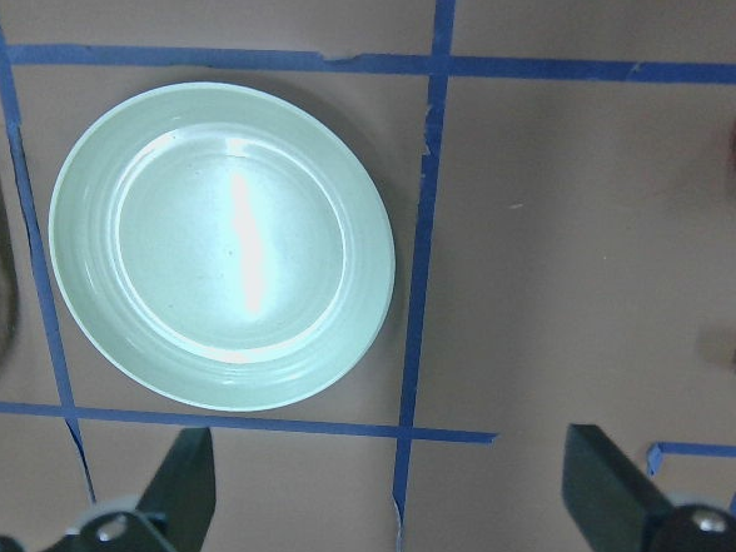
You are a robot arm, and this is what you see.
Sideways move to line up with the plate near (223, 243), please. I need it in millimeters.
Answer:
Looks like 88 mm left.
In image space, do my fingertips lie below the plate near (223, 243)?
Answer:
Yes.
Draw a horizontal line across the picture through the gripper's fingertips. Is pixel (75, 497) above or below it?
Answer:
Pixel (75, 497) appears below the gripper's fingertips in the picture.
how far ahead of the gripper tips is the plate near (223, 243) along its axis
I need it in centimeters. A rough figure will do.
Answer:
Estimated 20 cm.
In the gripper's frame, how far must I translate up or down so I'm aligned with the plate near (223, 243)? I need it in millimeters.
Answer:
Move the gripper 31 mm up.
